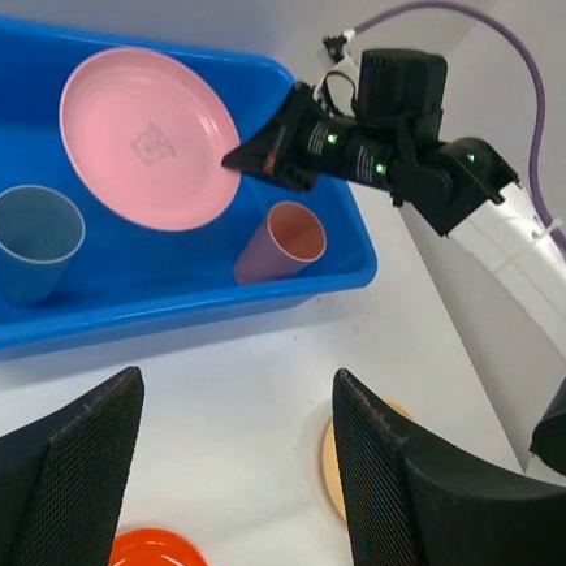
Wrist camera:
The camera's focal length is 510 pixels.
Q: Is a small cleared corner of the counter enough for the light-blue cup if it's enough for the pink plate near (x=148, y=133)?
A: yes
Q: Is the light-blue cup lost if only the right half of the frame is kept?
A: yes
